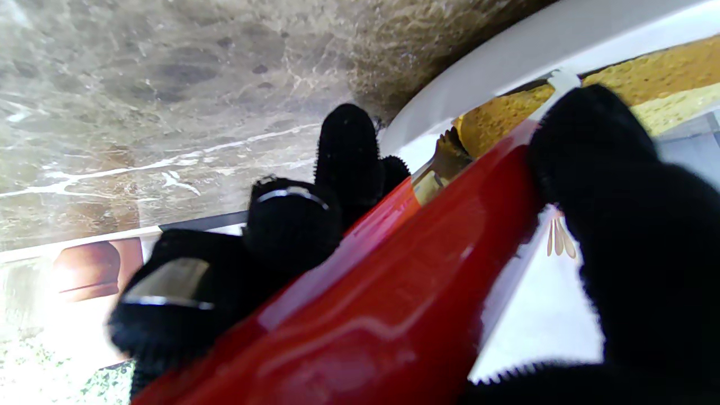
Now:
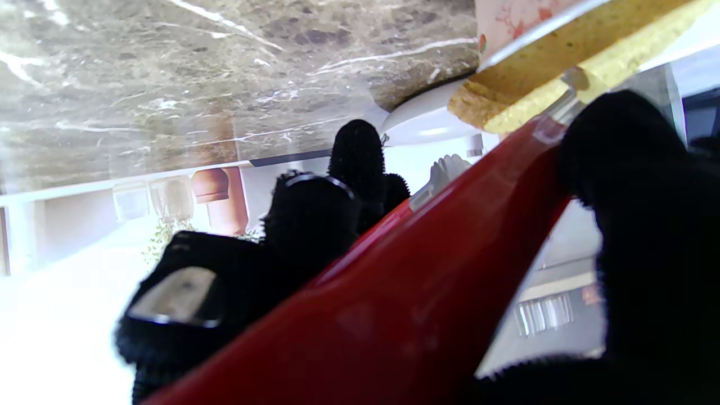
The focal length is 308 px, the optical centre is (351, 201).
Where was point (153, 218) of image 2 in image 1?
out of view
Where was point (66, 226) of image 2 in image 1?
out of view
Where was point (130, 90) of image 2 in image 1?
out of view
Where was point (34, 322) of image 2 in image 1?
out of view
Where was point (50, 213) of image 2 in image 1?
out of view
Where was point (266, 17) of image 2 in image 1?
out of view
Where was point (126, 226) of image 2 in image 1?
out of view
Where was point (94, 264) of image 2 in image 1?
out of view
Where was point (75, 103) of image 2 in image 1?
out of view
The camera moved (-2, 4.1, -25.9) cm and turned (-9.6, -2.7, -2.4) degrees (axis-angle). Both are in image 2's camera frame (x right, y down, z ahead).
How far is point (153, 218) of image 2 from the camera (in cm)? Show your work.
Same point in image 1: out of view, so can't triangulate
Depth ≈ 69.9 cm
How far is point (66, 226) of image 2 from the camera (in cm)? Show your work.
Same point in image 1: out of view, so can't triangulate
Depth ≈ 67.0 cm
